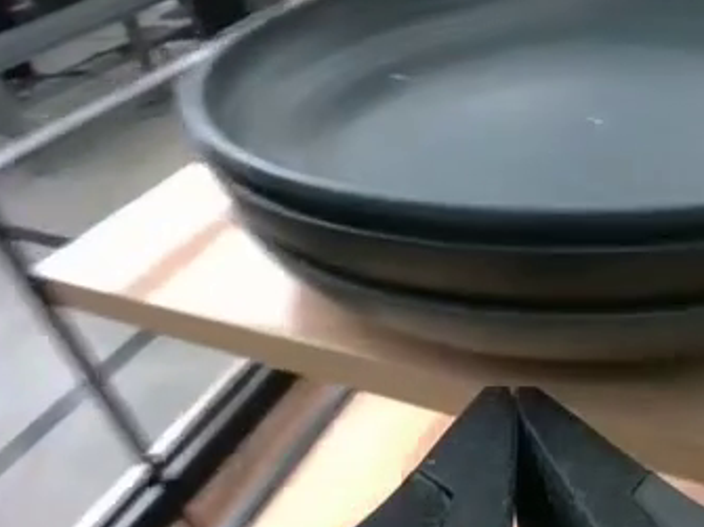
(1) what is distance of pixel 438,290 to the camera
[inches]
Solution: 4.5 inches
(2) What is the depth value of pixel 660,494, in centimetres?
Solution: 6.4 centimetres
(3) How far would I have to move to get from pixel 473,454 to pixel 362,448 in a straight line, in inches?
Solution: 10.3 inches
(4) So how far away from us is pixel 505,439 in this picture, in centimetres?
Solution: 8.0 centimetres
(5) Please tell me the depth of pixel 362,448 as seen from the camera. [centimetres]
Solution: 32.9 centimetres
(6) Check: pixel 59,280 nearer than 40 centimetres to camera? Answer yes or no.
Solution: yes
